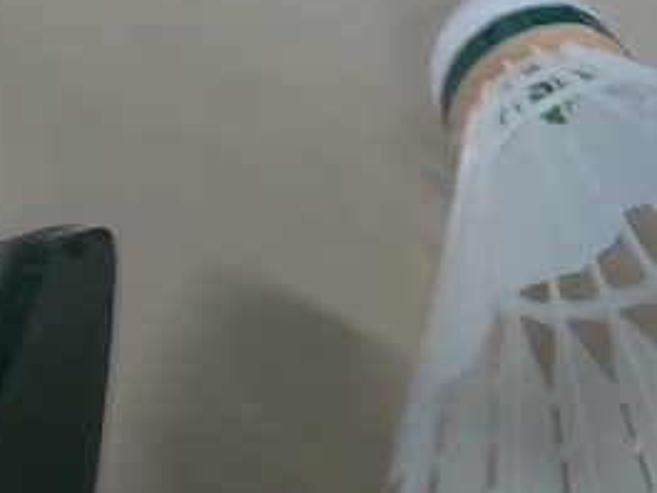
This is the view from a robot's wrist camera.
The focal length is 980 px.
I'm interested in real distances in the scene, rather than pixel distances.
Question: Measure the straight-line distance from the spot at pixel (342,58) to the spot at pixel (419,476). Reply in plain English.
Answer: Between the spot at pixel (342,58) and the spot at pixel (419,476), the distance is 0.067 m.

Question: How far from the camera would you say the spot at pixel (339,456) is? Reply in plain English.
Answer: The range from the camera to the spot at pixel (339,456) is 0.111 m.

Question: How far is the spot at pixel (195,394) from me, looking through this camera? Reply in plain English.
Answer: The spot at pixel (195,394) lies at roughly 0.111 m from the camera.

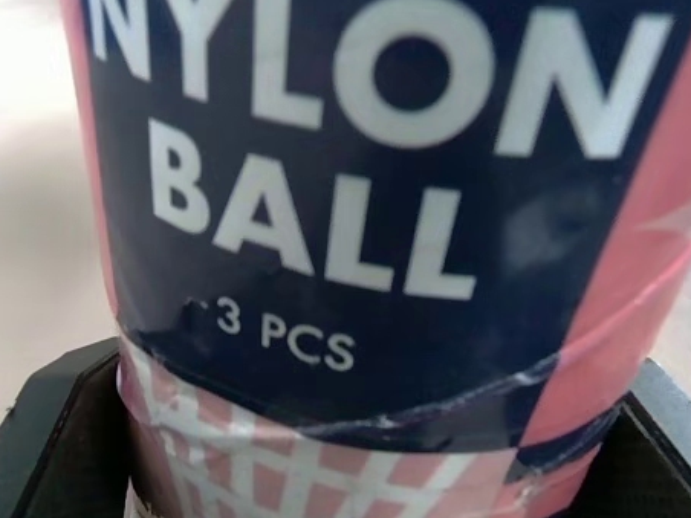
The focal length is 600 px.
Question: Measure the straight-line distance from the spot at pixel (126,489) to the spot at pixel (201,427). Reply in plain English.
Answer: Between the spot at pixel (126,489) and the spot at pixel (201,427), the distance is 0.032 m.

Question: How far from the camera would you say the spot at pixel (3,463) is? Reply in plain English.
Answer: The range from the camera to the spot at pixel (3,463) is 0.058 m.

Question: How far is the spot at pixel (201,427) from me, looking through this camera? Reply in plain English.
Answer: The spot at pixel (201,427) lies at roughly 0.057 m from the camera.

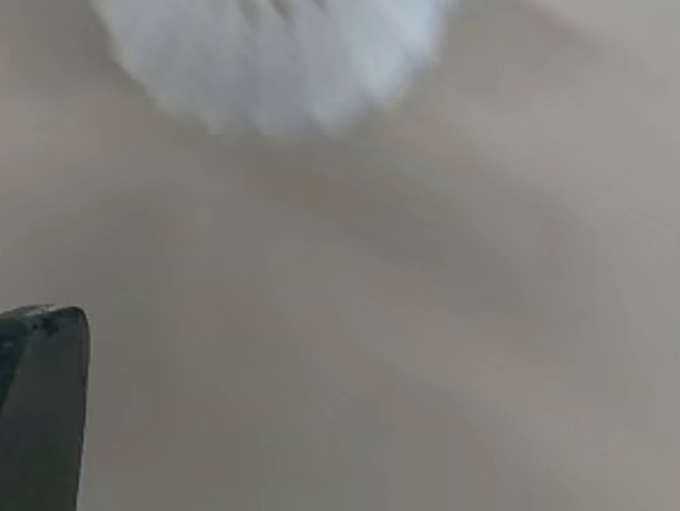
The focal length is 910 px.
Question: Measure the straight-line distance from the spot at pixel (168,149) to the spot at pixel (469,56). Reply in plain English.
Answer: Between the spot at pixel (168,149) and the spot at pixel (469,56), the distance is 0.068 m.

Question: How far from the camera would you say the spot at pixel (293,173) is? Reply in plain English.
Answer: The range from the camera to the spot at pixel (293,173) is 0.177 m.

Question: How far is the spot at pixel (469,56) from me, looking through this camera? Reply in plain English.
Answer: The spot at pixel (469,56) lies at roughly 0.196 m from the camera.

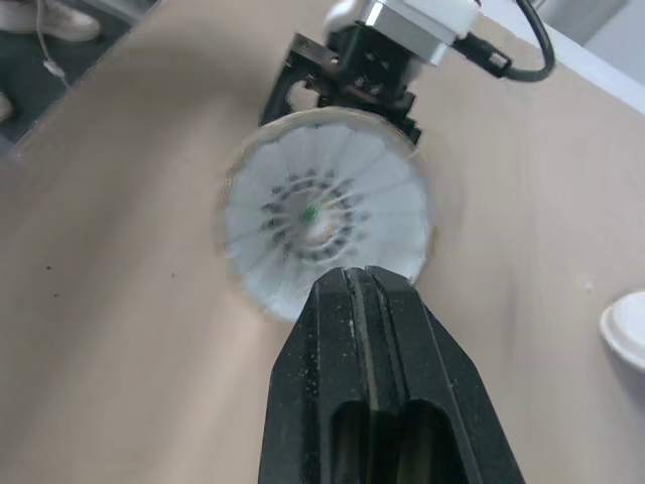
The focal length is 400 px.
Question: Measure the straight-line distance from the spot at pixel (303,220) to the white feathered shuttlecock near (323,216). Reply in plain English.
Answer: Between the spot at pixel (303,220) and the white feathered shuttlecock near (323,216), the distance is 0.015 m.

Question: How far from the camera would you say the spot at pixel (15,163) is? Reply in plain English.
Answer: The range from the camera to the spot at pixel (15,163) is 0.213 m.

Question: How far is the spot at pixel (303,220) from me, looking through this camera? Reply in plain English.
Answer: The spot at pixel (303,220) lies at roughly 0.166 m from the camera.

